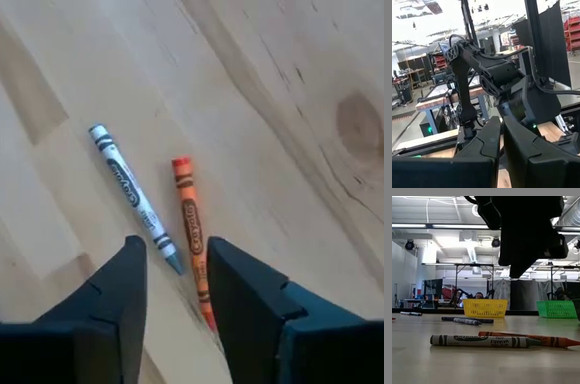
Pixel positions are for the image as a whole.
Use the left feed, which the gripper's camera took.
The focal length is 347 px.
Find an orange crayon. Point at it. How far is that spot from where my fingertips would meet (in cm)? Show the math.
Where the fingertips would meet: at (182, 250), depth ≈ 10.9 cm
Orange crayon: at (192, 228), depth ≈ 17.9 cm
Forward = object depth − fingertip depth = 17.9 − 10.9 = 7.0 cm
Right of the fingertips ≈ 1.2 cm
Down from the fingertips ≈ 0.1 cm
Distance = √(forward² + right² + down²) = √(7.0² + 1.2² + 0.1²) = 7.1 cm
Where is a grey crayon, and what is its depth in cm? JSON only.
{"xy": [133, 197], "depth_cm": 18.6}
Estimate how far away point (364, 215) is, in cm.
15.3
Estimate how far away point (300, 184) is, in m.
0.160
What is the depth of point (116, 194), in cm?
19.4
